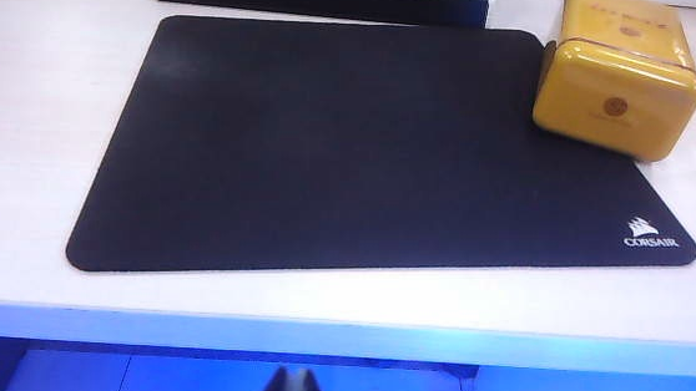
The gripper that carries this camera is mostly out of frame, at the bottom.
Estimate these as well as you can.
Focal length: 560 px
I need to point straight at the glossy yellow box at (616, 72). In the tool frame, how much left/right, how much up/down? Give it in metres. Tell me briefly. The gripper should go 0.162 m right and 0.041 m down.
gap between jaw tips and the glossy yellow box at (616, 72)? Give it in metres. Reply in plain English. Straight-line range from the fingertips to the glossy yellow box at (616, 72): 0.301 m.
